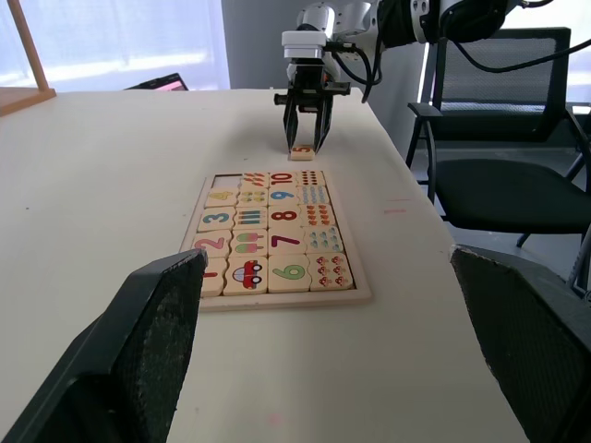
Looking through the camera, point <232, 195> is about 338 mm away.
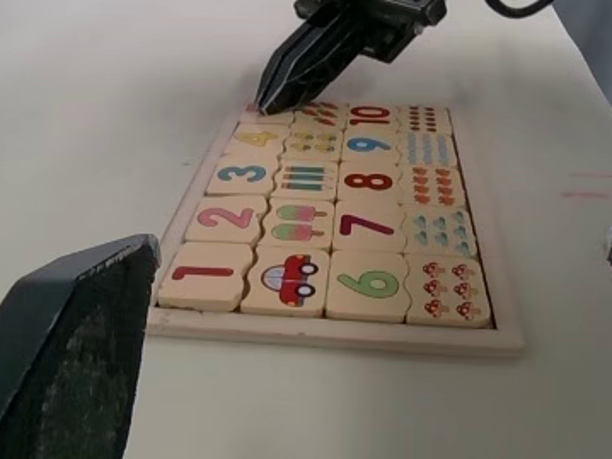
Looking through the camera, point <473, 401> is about 199 mm away.
